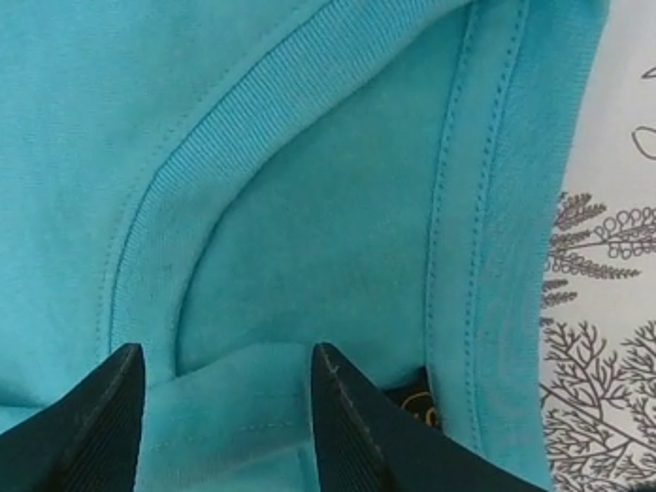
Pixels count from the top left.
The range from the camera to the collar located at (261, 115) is 14.6 centimetres.
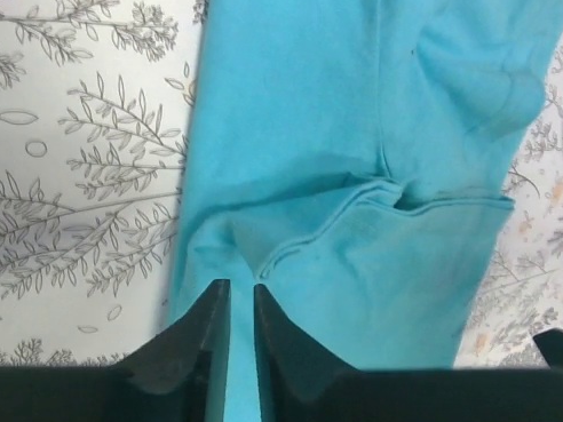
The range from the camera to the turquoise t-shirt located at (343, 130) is 20.9 centimetres.
